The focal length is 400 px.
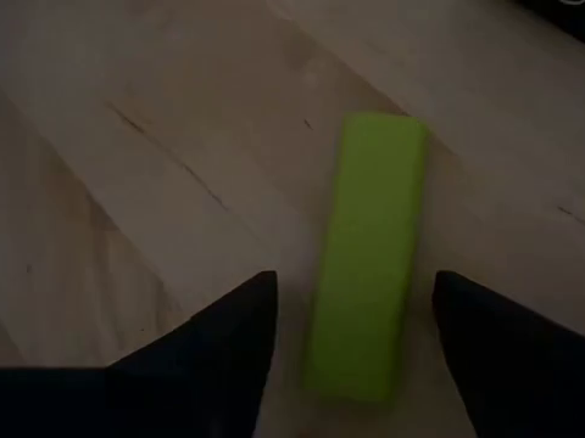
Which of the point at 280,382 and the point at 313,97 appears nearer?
the point at 280,382

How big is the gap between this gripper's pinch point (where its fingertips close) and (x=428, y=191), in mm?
36

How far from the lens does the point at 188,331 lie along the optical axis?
7.2 cm

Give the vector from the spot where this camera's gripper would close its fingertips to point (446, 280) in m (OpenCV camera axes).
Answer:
(0.021, -0.004, -0.011)

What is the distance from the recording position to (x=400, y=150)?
107mm

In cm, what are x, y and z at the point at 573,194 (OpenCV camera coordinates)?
(7.9, -0.7, 10.5)

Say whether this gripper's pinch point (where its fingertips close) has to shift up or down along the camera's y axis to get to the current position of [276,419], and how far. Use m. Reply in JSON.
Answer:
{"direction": "down", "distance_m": 0.033}

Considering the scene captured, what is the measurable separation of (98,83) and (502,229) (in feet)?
0.48

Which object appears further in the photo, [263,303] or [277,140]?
[277,140]

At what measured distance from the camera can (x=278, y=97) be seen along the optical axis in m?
0.13

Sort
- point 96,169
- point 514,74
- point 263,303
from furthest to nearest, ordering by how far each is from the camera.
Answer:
point 96,169 > point 514,74 > point 263,303

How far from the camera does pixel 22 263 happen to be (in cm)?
13.4

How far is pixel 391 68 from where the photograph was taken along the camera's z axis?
127 millimetres

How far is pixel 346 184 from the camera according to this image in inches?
4.22

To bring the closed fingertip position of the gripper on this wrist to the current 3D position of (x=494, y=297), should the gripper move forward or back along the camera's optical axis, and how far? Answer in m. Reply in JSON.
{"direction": "back", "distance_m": 0.025}

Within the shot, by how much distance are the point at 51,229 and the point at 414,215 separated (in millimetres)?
116

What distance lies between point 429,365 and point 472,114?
2.95 inches

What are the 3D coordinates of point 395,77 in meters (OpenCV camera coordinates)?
(0.033, -0.046, 0.126)

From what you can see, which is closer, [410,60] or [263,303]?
[263,303]

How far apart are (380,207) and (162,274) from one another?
2.70 inches

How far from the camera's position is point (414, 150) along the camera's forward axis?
10.7cm

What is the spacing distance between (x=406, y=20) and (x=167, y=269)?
4.45 inches

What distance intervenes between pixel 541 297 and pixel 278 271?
0.07 meters

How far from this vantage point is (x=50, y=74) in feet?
0.51

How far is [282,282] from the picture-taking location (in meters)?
0.12

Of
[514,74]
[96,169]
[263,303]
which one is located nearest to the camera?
[263,303]

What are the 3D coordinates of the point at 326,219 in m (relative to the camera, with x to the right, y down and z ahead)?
(0.010, 0.000, 0.117)
